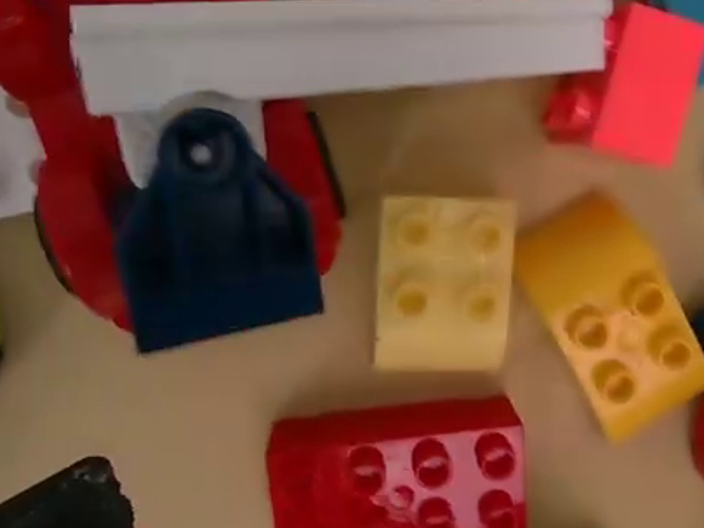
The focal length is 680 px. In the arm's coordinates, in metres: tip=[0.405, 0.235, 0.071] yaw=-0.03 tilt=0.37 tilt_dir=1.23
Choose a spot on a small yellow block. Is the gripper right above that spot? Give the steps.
Small yellow block: at (444, 257)
Spot straight below the gripper: (414, 361)
Error right in the image ≈ 0.007 m
Error up in the image ≈ 0.026 m
Image right, in the arm's axes = (cos(yaw), sin(yaw)) = (cos(-0.03), sin(-0.03)) = (1.000, -0.030)
Image up, in the arm's axes = (-sin(yaw), cos(yaw)) = (0.030, 1.000)
Move = error right * image right + error up * image up = 0.007 * (1.000, -0.030) + 0.026 * (0.030, 1.000) = (0.008, 0.026) m
New position = tip + move = (0.405, 0.235) + (0.008, 0.026) = (0.413, 0.261) m
Length of the move = sqrt(0.008^2 + 0.026^2) = 0.027 m
Lined up (within 0.02 m)? 0.027 >= 0.02, so no
